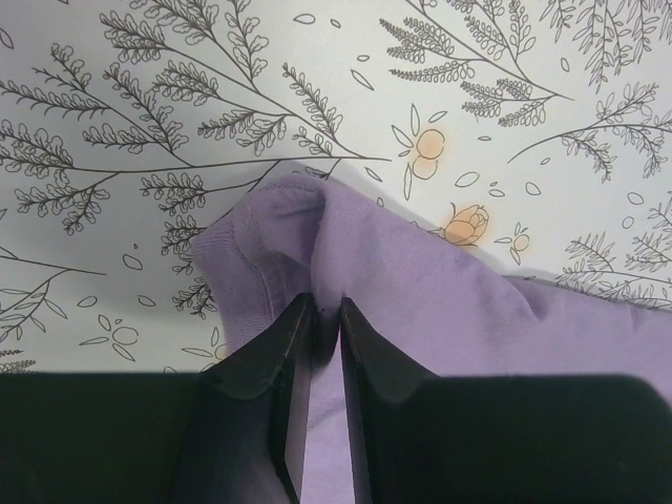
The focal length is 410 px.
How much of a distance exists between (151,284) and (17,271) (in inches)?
1.52

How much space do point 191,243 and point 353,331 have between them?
0.208ft

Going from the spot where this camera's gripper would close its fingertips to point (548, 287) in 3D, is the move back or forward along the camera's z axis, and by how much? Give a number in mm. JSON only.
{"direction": "forward", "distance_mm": 33}

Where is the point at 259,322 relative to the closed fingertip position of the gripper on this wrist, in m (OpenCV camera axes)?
(-0.024, 0.007, 0.005)

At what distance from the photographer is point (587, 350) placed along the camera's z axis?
211 mm

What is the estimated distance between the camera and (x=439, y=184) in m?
0.149

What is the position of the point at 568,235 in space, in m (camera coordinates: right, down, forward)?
(0.104, -0.009, 0.176)

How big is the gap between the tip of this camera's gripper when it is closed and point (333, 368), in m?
0.032

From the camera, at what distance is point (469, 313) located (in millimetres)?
175

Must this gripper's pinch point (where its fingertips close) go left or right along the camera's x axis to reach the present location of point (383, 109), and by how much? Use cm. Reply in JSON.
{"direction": "right", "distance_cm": 1.9}

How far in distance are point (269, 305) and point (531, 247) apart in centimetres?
11.2

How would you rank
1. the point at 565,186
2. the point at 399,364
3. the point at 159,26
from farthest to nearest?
the point at 565,186
the point at 159,26
the point at 399,364

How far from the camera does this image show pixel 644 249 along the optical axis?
192mm

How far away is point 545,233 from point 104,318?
17.3cm

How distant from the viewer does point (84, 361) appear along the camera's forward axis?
144 mm

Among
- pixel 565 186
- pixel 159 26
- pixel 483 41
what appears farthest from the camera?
pixel 565 186

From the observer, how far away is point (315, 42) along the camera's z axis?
0.387ft

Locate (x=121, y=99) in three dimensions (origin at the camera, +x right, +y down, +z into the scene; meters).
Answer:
(-0.057, -0.043, 0.112)

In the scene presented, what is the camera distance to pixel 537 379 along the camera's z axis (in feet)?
0.110

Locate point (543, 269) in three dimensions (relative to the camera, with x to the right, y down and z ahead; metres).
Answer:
(0.095, 0.006, 0.181)

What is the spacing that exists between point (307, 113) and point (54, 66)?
68mm

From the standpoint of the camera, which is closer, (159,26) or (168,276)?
(159,26)

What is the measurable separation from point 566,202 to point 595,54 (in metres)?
0.055

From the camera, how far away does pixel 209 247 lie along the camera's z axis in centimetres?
13.7

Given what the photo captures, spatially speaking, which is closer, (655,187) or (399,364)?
(399,364)

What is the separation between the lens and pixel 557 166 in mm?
158
